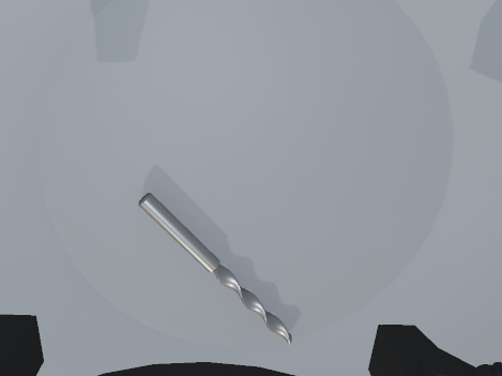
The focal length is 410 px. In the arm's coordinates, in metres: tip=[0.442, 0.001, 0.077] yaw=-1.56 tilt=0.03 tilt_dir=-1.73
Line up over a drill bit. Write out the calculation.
Drill bit: pixel (209, 261)
Spot straight below the gripper: (206, 267)
Gap right in the picture ~ 0.001 m
Gap up in the picture ~ 0.006 m
Picture right, in the arm's axes = (cos(yaw), sin(yaw)) = (cos(-1.56), sin(-1.56)) = (0.011, -1.000)
Picture up, in the arm's axes = (-sin(yaw), cos(yaw)) = (1.000, 0.011)
Move = gap right * picture right + gap up * picture up = 0.001 * (0.011, -1.000) + 0.006 * (1.000, 0.011) = (0.006, -0.001) m
Goal = tip + move = (0.442, 0.001) + (0.006, -0.001) = (0.448, 0.000) m
Length of the move = sqrt(0.006**2 + (-0.001)**2) = 0.006 m
Lined up before moving (within 0.02 m)? 0.006 < 0.02, so yes
